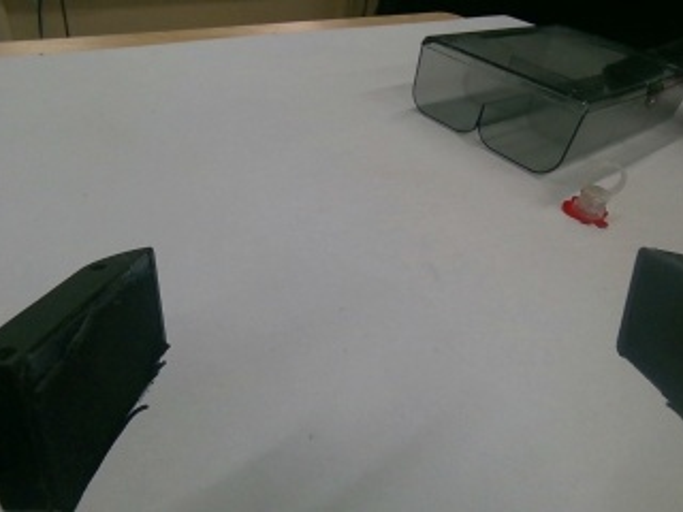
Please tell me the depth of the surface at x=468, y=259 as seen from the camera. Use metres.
0.213 metres
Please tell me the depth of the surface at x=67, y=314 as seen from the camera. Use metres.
0.064 metres
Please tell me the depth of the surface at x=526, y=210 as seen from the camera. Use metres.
0.253 metres
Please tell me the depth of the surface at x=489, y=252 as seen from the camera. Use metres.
0.219 metres
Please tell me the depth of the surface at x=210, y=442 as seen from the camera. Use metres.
0.131 metres
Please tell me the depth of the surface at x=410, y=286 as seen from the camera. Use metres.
0.194 metres
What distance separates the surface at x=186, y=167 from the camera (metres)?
0.241 metres
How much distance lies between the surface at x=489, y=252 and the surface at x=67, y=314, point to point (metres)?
0.190 metres
